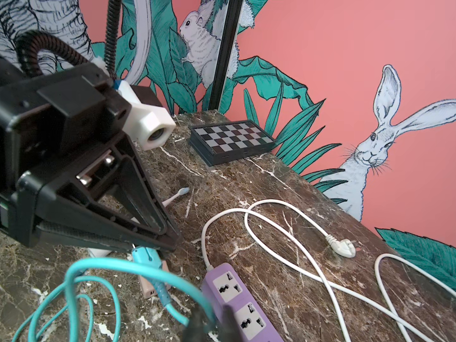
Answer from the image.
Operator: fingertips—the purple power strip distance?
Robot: About 22.7 cm
